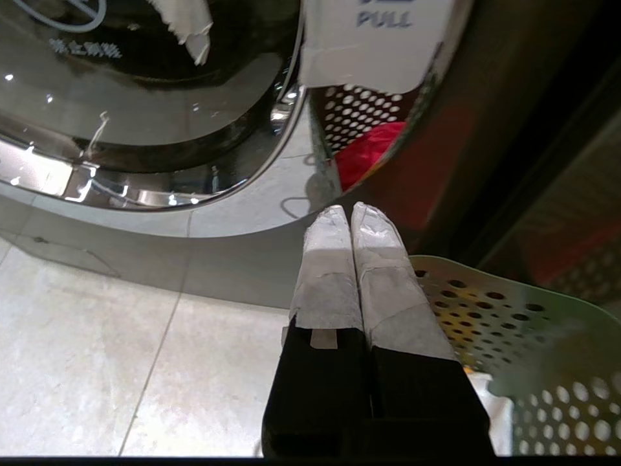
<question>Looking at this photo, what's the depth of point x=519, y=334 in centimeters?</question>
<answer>Around 48.6 cm.</answer>
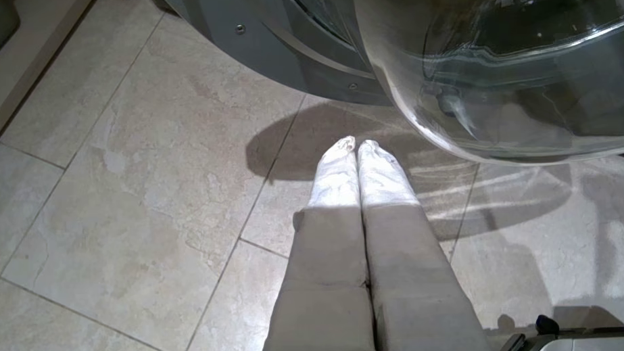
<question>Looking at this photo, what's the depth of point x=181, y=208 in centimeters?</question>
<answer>Around 78.7 cm.</answer>
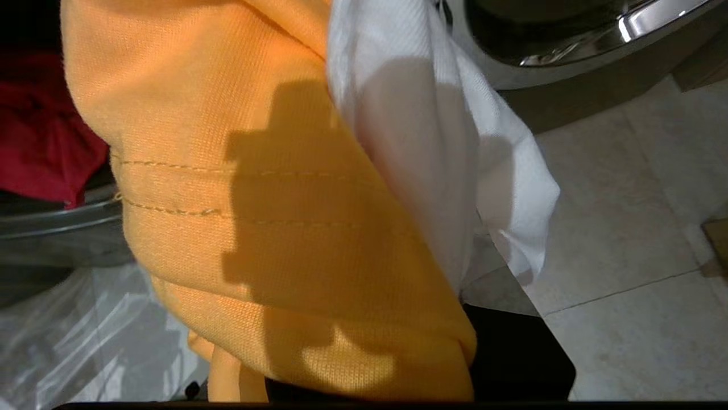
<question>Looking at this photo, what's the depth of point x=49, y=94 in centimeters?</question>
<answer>Around 54.4 cm.</answer>
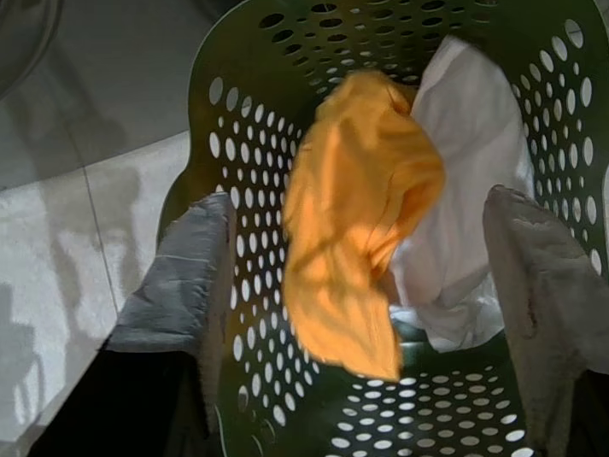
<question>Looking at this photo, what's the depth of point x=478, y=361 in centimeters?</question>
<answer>Around 63.5 cm.</answer>
